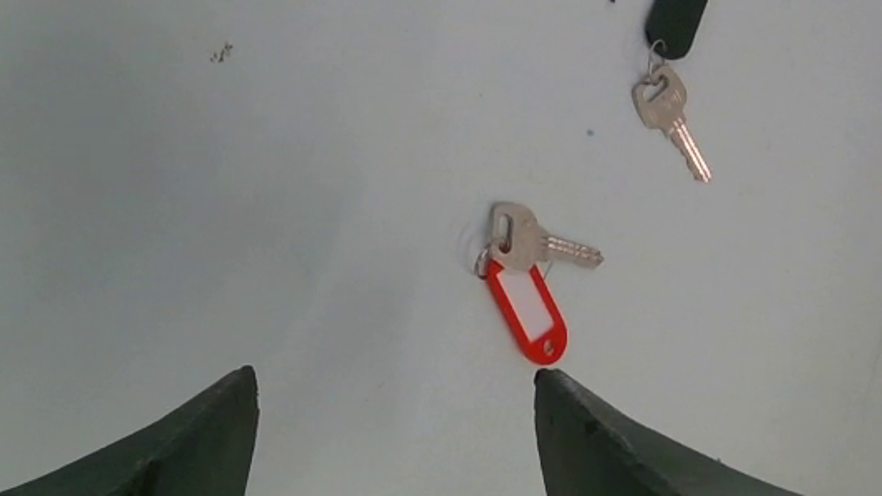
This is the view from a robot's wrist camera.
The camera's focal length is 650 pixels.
> If one person said the black tag near x=677, y=12 is left of the red tag near x=533, y=317 and another said the red tag near x=533, y=317 is left of the black tag near x=677, y=12, which claim would be wrong, the second claim or the first claim?
The first claim.
> In a Cartesian frame with y pointing up over the image, would subtracting the y of the red tag near x=533, y=317 from the y of the black tag near x=677, y=12 give a negative or positive number?
Positive.
> Which side edge of the image is the black tag near x=677, y=12 not nearer to than the red tag near x=533, y=317, left or right?
Left.
> If the items were numbered upward starting from the bottom of the picture, which of the red tag near x=533, y=317 or the black tag near x=677, y=12 gets the larger number?
The black tag.
